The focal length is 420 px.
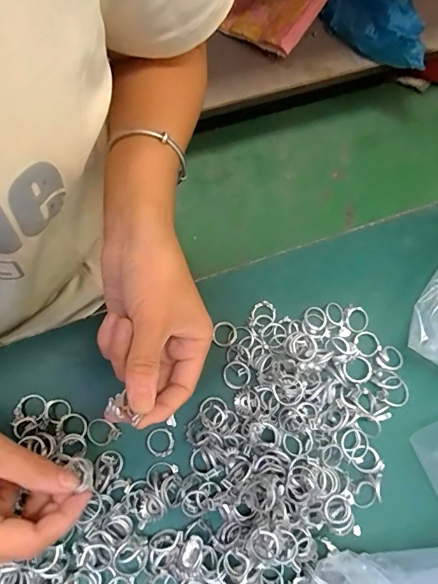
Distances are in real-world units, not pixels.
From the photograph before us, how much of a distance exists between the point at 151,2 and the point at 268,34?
88.1cm

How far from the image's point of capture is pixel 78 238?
359 mm

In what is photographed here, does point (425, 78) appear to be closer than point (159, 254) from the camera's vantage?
No

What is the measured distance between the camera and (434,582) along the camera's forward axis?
25.4cm

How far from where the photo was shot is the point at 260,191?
3.900 feet

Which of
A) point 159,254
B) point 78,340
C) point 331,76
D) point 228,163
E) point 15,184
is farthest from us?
point 228,163

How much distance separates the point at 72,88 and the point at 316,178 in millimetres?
1059

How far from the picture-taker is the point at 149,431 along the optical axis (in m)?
0.318

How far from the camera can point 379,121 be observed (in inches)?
46.02

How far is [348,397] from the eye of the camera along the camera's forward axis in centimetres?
31.9

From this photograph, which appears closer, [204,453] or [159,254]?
[159,254]

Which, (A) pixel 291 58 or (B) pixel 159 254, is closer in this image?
(B) pixel 159 254

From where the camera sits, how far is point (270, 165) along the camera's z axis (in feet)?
3.900

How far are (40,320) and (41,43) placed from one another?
27.3 centimetres

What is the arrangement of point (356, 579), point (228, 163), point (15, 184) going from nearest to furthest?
point (15, 184) < point (356, 579) < point (228, 163)

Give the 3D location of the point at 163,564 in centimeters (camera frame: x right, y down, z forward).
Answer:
(-3.9, 19.3, 29.4)

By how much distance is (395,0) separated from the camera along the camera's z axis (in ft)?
3.044

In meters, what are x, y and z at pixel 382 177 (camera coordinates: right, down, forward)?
(0.457, -0.320, 1.162)

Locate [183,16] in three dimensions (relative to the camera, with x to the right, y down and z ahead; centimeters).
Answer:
(-2.3, -17.7, 26.7)

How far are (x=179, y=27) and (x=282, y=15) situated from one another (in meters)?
0.875

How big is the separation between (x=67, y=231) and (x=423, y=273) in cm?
30.1

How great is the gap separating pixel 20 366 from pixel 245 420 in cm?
18.1

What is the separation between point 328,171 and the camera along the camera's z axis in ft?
3.866
